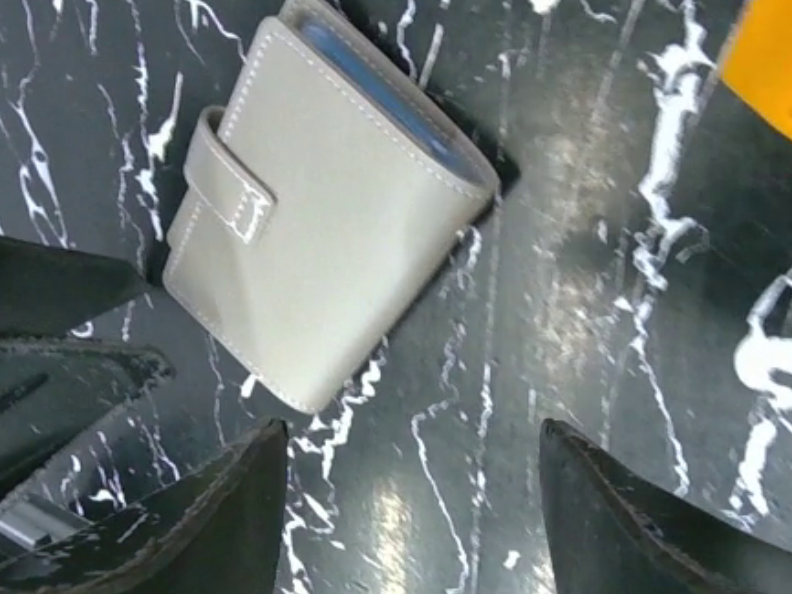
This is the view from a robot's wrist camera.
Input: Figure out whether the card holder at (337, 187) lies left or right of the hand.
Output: left
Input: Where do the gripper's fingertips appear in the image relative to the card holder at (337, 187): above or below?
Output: below
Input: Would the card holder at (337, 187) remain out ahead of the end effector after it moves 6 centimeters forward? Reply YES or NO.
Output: YES
